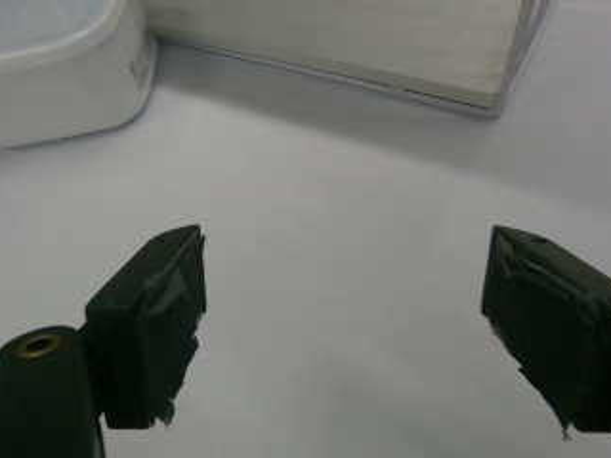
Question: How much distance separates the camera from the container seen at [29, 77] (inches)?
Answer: ~9 inches

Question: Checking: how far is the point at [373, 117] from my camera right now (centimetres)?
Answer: ~24 centimetres

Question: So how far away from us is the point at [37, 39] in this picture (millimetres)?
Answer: ~221 millimetres

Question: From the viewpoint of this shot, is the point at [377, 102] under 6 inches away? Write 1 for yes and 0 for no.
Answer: 0

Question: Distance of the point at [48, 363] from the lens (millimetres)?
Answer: ~61 millimetres

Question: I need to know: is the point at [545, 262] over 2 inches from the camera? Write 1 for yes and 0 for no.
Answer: 1

